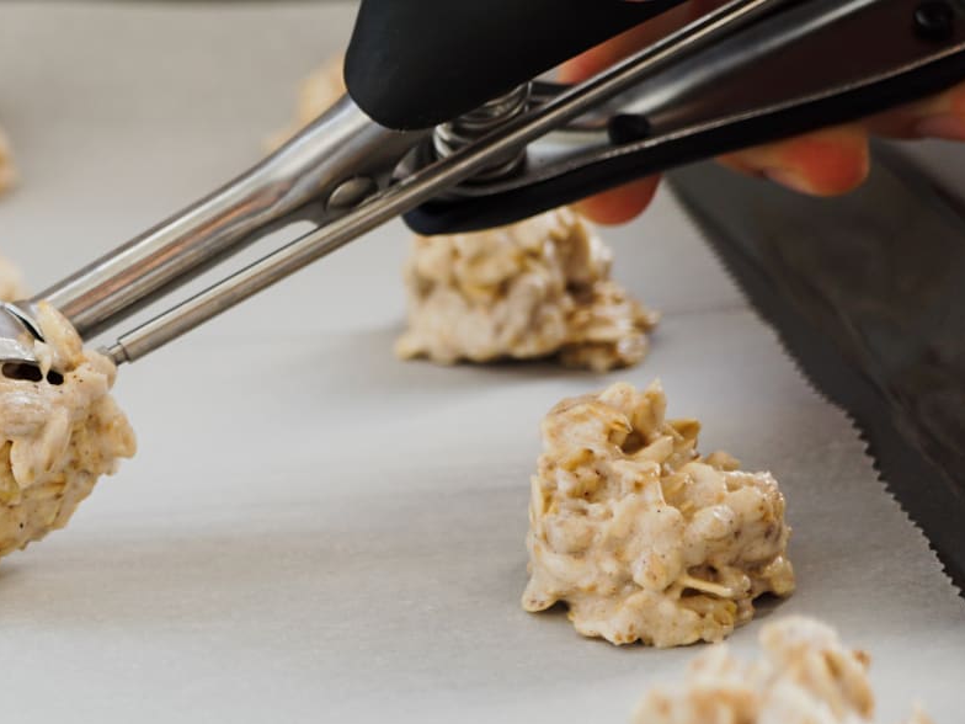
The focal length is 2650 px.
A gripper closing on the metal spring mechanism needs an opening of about 0.01 m.
